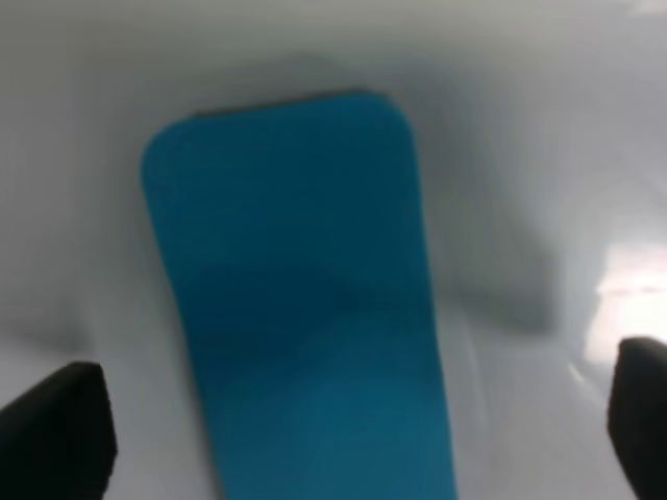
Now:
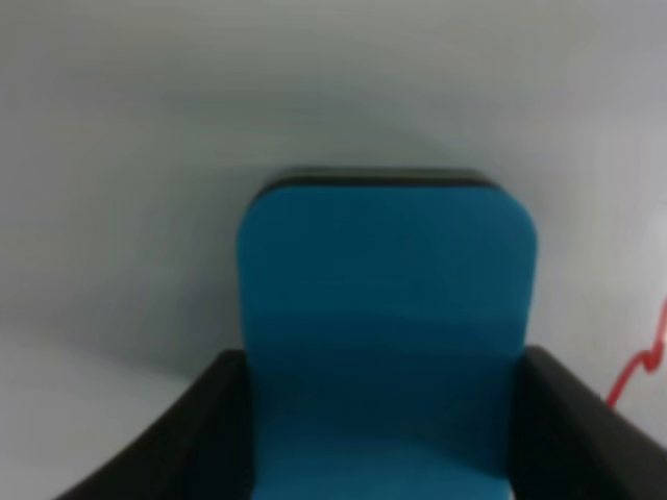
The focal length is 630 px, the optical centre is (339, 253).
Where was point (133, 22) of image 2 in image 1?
out of view
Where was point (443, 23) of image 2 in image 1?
out of view
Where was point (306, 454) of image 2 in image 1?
on the gripper
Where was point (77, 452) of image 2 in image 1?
out of view
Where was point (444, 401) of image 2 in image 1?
on the gripper
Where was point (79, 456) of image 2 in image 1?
out of view
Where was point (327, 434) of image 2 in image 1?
on the gripper
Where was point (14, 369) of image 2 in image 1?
out of view
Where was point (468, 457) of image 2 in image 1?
on the gripper
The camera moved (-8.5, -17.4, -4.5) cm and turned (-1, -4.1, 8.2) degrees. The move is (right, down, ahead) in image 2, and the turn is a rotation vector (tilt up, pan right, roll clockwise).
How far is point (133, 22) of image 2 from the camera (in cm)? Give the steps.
Match in image 1: out of view, so can't triangulate
Depth ≈ 11.4 cm
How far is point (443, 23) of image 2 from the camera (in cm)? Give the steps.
Match in image 1: out of view, so can't triangulate
Depth ≈ 11.5 cm
